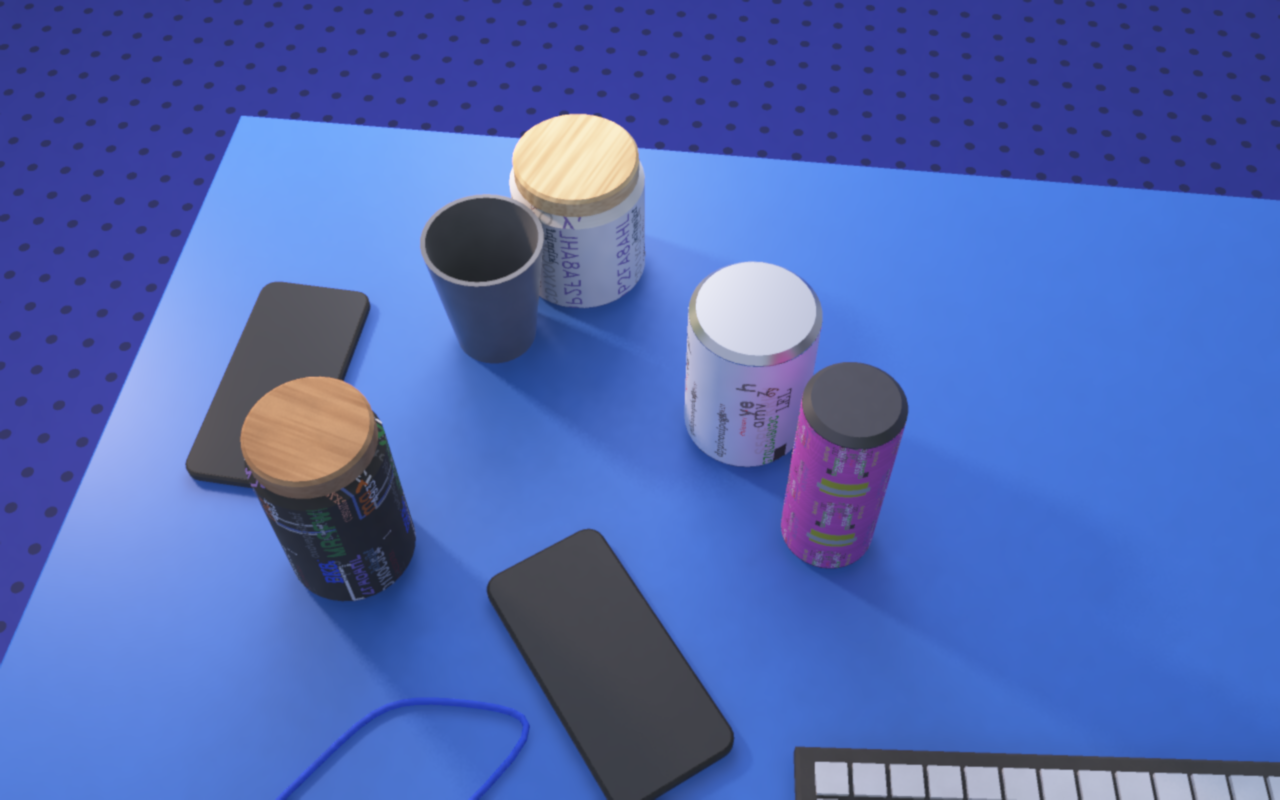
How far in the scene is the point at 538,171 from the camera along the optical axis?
0.772m

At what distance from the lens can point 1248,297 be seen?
842mm

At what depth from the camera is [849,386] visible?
638 millimetres

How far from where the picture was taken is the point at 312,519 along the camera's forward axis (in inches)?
25.09

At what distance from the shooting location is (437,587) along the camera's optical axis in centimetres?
72.4

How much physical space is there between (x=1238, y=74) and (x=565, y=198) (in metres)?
1.598

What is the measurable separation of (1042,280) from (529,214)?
0.348 meters

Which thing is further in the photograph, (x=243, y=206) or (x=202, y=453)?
(x=243, y=206)

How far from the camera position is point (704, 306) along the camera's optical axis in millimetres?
699

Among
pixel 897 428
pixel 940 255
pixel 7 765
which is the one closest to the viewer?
pixel 897 428

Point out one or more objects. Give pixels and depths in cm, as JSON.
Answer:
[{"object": "phone", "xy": [272, 358], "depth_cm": 80.8}, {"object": "jar", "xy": [583, 207], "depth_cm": 76.1}]

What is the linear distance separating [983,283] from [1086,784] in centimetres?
34.4

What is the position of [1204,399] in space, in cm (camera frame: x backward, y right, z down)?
(-79.5, 35.3, 0.0)

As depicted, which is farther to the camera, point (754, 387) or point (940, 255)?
point (940, 255)

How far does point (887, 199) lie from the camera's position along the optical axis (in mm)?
895

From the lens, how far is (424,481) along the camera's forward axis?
764 millimetres

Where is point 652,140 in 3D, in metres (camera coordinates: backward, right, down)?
(-1.893, 0.019, -0.387)

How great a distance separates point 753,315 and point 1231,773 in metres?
0.339
